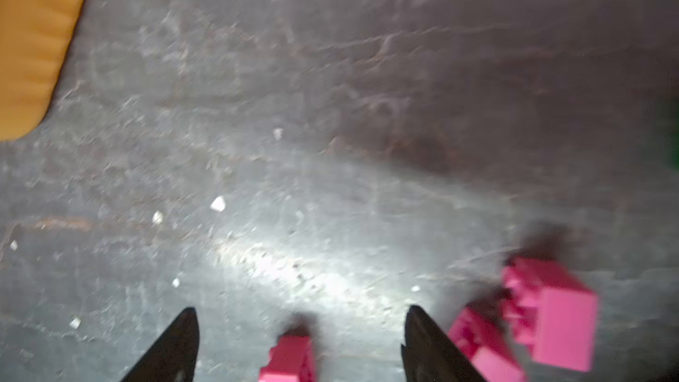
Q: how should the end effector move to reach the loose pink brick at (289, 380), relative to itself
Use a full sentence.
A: In the tool frame, the loose pink brick at (289, 380) is offset from the fingertips by 0 cm to the left, 9 cm down and 3 cm forward.
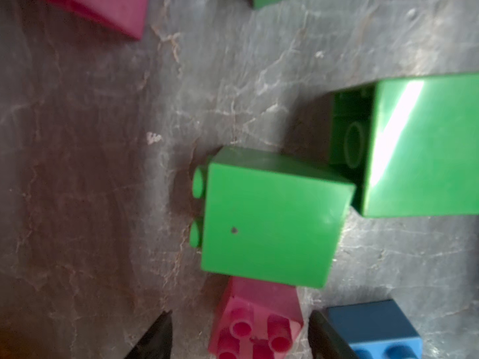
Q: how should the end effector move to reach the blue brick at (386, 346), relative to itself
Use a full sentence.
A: In the tool frame, the blue brick at (386, 346) is offset from the fingertips by 6 cm to the right, 0 cm down and 1 cm back.
